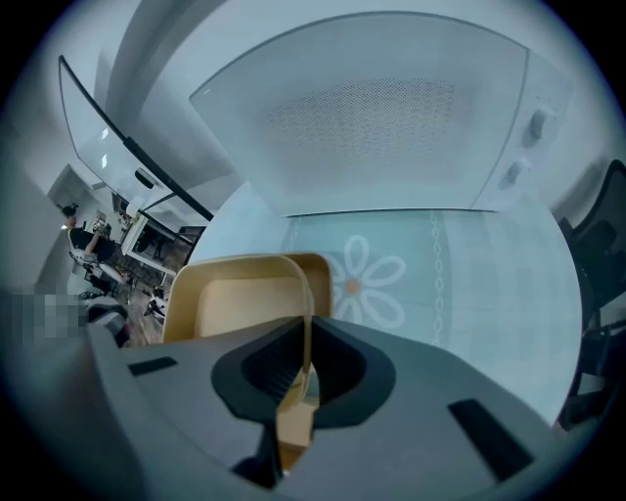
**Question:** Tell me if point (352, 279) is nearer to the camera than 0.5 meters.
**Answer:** yes

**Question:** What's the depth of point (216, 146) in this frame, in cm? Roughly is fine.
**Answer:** Its depth is about 60 centimeters.

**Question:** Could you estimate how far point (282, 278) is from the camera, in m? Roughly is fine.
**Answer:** I'd say 0.15 meters.

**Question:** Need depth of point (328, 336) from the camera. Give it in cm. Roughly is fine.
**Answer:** Somewhere near 8 centimeters.

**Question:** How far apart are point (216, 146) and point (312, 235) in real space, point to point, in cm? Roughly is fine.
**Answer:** They're about 78 centimeters apart.

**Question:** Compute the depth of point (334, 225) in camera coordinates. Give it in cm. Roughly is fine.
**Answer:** The camera is 26 centimeters from point (334, 225).

